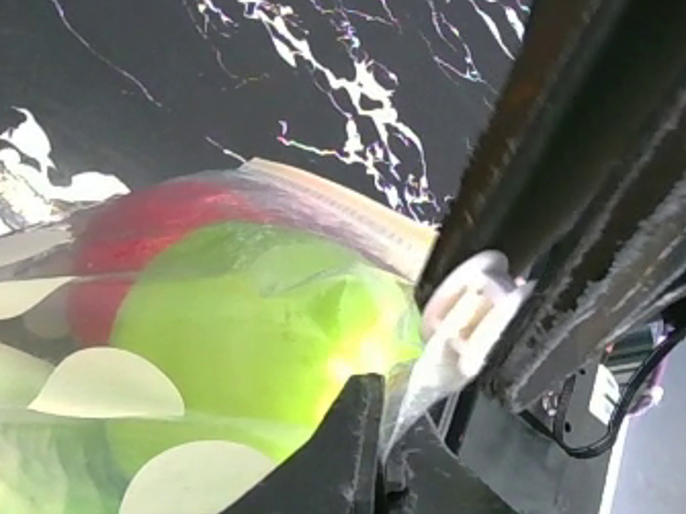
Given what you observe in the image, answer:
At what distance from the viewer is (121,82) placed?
33.4 cm

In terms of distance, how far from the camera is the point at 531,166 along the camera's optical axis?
9.8 centimetres

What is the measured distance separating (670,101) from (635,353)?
0.47 meters

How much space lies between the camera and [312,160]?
1.275 feet

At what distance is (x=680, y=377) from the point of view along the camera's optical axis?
1.838ft

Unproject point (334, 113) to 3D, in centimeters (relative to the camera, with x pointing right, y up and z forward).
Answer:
(-0.4, 7.2, 40.7)

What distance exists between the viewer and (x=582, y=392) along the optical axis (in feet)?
1.54

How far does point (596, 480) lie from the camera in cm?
46.5

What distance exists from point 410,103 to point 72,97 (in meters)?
0.19

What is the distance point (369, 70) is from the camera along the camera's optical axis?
431mm

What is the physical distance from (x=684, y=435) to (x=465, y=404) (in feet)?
0.73

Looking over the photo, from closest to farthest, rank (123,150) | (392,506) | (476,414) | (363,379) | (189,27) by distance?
1. (392,506)
2. (363,379)
3. (123,150)
4. (189,27)
5. (476,414)

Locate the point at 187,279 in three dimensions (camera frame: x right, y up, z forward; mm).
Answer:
(-34, -5, 180)

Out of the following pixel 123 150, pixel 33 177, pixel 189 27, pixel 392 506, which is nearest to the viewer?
pixel 392 506

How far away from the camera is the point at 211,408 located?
0.16m

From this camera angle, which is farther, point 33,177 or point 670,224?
point 33,177

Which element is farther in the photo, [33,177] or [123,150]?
[123,150]

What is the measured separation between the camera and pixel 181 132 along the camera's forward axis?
0.35m

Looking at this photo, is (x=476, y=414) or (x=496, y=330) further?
(x=476, y=414)

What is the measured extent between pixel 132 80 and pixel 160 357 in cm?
20.2

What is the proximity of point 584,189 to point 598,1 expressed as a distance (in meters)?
0.03

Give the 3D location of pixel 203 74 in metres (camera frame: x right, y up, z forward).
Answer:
(-0.061, 0.080, 0.361)
